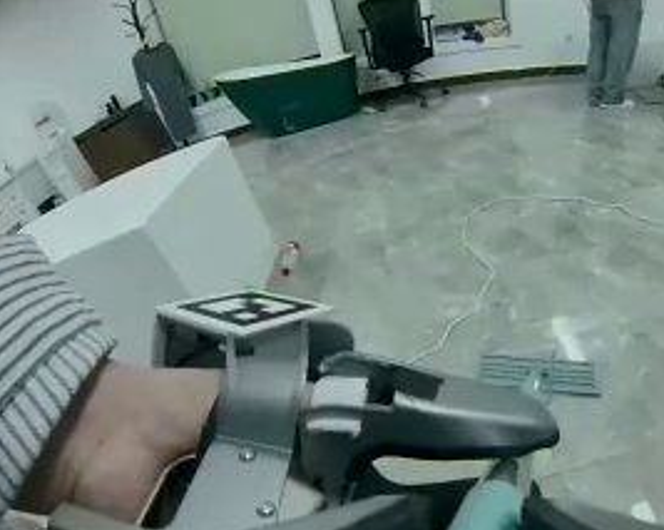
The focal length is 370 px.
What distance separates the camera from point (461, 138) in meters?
2.43

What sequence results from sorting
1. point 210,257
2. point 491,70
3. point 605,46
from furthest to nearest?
1. point 491,70
2. point 605,46
3. point 210,257

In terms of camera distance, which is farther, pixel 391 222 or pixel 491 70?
pixel 491 70

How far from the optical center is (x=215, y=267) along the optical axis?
1403 mm

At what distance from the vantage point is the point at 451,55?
3577mm

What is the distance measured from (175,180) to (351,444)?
1.35m

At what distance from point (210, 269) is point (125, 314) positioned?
315mm

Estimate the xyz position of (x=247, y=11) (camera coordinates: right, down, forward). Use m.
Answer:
(-1.000, -2.545, 3.720)

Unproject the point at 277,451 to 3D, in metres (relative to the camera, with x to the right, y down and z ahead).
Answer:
(-0.025, 0.072, 0.143)

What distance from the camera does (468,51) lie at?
3.51 metres

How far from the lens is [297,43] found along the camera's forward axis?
3840mm

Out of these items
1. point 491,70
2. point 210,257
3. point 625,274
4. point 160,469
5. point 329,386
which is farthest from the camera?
point 491,70

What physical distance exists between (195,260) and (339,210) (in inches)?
37.01

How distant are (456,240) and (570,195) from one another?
628 mm

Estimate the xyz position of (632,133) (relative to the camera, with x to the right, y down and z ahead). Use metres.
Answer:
(1.866, -0.955, 1.884)

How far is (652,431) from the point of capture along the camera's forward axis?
62.1cm

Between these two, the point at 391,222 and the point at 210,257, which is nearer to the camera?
the point at 210,257

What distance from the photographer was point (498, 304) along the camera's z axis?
1.15 meters

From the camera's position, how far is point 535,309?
1.07 m

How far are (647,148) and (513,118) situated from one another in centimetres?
104.8

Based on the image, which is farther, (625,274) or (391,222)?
(391,222)

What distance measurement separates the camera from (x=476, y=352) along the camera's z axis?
3.392ft

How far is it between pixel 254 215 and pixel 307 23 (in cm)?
293.5
